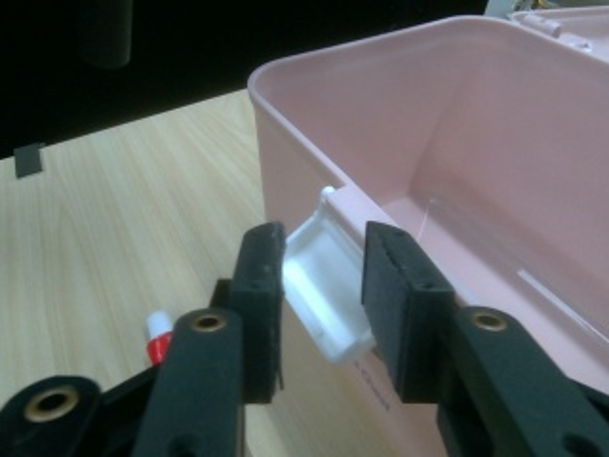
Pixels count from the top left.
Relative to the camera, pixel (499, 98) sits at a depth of 24.9 cm.
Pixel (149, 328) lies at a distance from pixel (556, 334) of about 22.8 cm.
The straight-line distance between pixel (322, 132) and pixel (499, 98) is 10.8 cm.
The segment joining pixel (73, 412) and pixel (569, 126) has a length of 24.9 cm.
